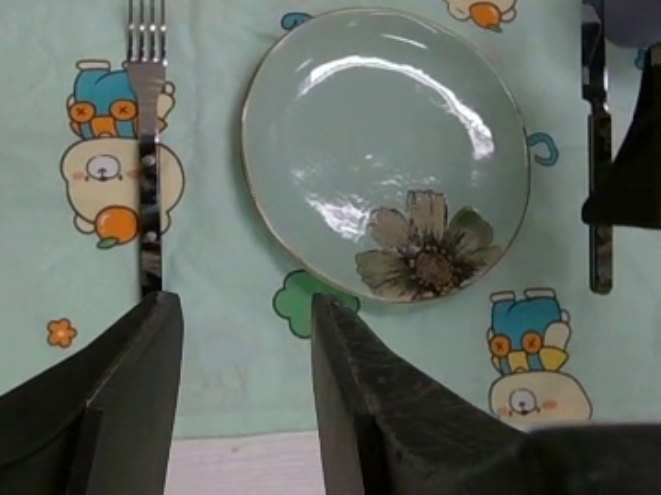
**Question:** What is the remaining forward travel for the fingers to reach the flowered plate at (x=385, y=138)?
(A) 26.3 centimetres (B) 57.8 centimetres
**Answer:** (A) 26.3 centimetres

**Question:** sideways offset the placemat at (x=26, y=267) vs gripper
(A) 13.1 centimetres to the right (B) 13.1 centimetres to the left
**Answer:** (B) 13.1 centimetres to the left

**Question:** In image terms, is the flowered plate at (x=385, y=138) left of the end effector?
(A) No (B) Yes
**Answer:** (A) No

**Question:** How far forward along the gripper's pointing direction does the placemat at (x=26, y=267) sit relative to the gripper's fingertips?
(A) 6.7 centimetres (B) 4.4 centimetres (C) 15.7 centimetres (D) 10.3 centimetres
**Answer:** (C) 15.7 centimetres

